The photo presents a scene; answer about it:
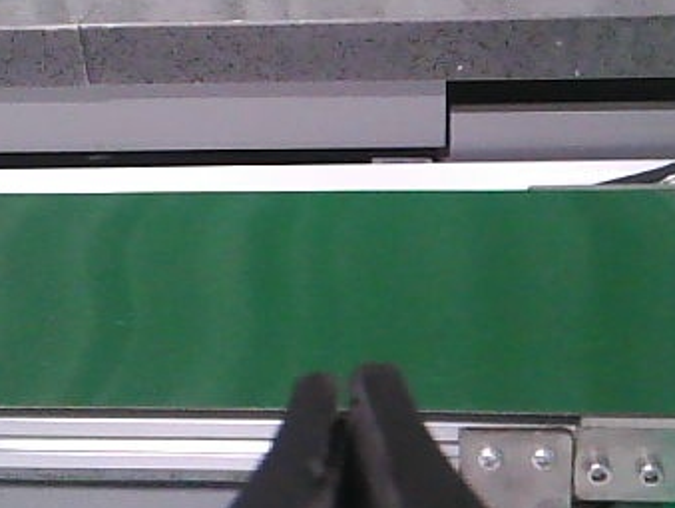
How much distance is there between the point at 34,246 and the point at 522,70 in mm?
305

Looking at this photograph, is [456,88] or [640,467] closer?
[640,467]

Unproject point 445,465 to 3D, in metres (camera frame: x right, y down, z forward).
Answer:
(0.010, 0.019, 0.092)

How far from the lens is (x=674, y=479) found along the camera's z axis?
29.3 cm

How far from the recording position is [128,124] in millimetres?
624

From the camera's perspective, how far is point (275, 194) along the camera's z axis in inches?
16.92

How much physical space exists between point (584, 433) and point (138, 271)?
17.8 centimetres

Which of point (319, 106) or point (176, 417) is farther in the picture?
point (319, 106)

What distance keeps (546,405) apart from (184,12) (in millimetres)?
385

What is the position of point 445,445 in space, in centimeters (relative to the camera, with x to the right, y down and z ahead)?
(3.2, 5.7, 30.2)

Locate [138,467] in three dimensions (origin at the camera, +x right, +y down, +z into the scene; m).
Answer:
(-0.063, 0.066, 0.315)

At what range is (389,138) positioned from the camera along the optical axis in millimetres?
617

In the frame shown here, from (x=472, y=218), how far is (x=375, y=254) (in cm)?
4.8

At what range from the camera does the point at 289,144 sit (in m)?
0.624

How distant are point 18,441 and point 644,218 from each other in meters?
0.250

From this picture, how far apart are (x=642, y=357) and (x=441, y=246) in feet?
0.314

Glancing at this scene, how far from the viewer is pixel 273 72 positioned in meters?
0.583

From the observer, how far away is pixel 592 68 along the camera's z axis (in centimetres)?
56.7

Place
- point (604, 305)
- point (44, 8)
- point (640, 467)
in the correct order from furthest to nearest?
1. point (44, 8)
2. point (604, 305)
3. point (640, 467)

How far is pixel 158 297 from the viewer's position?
36.4 cm

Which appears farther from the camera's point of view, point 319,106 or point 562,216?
point 319,106

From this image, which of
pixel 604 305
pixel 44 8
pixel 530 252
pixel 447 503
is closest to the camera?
pixel 447 503

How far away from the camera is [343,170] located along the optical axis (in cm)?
61.4
